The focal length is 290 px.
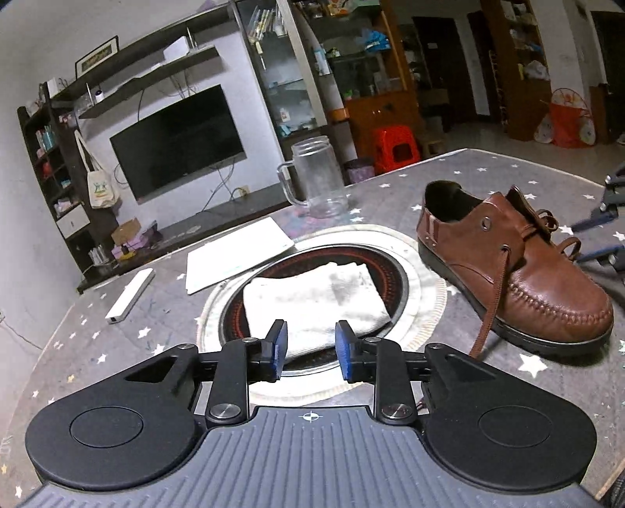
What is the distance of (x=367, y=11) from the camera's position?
1908 mm

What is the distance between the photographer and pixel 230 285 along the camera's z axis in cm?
41.5

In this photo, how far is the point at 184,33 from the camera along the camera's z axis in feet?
5.057

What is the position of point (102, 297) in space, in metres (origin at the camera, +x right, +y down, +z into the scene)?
(-0.469, 0.090, 0.530)

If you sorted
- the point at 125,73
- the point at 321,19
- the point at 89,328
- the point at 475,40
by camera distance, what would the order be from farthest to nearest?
the point at 475,40 > the point at 321,19 > the point at 125,73 > the point at 89,328

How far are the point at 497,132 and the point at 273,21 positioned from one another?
334.7cm

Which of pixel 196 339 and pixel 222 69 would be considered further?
pixel 222 69

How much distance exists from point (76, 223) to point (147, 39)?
59.48 inches

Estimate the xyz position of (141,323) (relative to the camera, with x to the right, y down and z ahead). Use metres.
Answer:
(-0.261, 0.103, 0.386)

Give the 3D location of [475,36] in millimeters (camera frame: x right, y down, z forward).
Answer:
(2565, -3441, 2994)

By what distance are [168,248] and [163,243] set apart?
0.095 metres

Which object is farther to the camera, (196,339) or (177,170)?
(177,170)

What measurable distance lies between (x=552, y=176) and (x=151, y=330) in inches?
30.13

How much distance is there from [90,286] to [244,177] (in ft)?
5.165

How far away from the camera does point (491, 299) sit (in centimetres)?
19.6

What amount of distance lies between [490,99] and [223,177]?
4114 mm

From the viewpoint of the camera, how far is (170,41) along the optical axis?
155.6 centimetres

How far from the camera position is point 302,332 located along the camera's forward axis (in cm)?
27.9

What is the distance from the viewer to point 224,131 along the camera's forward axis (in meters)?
2.087

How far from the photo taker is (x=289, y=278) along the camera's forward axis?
0.392 m

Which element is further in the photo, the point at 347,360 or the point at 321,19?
the point at 321,19

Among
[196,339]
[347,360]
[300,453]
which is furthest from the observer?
[196,339]

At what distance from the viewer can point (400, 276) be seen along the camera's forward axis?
323 mm
